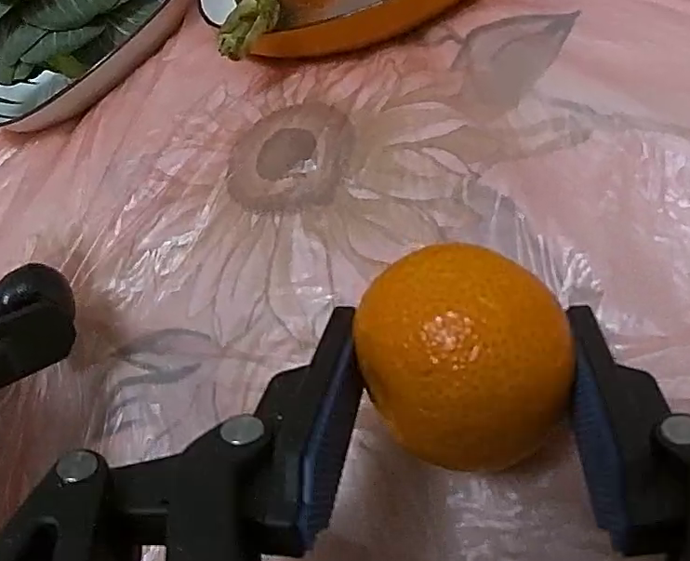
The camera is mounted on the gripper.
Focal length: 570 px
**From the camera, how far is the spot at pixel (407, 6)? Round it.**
About 0.20 m

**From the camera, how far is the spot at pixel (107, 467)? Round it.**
About 0.08 m

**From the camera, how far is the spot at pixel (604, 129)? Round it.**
About 0.15 m

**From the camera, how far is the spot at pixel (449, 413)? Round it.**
About 0.09 m

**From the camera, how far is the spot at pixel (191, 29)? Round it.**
About 0.27 m

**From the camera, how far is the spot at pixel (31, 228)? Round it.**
About 0.24 m

